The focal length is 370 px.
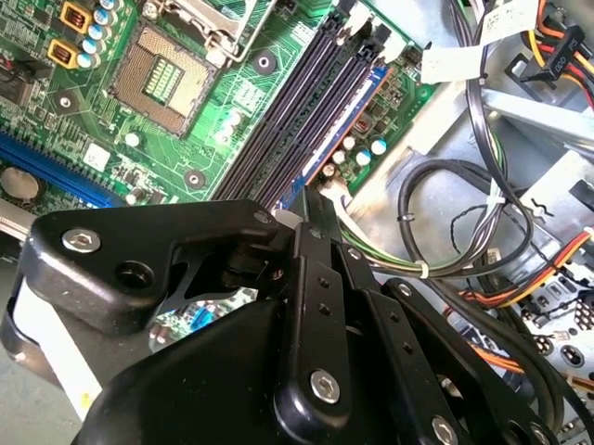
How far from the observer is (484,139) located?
158 millimetres

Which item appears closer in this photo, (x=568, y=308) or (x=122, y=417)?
(x=122, y=417)

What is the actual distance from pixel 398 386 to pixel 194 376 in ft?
0.130

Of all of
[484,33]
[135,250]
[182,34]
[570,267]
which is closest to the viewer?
[135,250]

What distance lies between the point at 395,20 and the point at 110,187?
180 mm

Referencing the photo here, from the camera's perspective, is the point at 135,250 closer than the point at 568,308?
Yes

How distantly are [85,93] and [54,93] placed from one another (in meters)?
0.016

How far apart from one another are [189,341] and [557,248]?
0.191 metres

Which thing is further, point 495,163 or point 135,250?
point 495,163

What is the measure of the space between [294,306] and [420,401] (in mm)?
32

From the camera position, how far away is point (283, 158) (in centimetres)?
20.0

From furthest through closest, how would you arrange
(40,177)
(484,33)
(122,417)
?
(40,177)
(484,33)
(122,417)

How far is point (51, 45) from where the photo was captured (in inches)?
6.77

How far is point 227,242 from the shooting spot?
0.333ft

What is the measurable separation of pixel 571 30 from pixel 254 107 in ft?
0.489

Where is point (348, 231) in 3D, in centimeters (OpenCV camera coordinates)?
(2.6, 0.5, 18.0)

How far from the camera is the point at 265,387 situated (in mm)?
67

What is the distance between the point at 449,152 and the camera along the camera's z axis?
0.713 feet

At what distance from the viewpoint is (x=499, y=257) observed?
226 millimetres

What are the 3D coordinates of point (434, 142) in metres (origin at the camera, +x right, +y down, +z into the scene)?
(0.078, -0.045, 0.206)

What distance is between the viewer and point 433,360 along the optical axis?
9.7 centimetres

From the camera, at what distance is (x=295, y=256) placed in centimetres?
10.3

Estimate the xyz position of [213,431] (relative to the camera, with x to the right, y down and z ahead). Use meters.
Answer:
(-0.013, 0.032, 0.056)
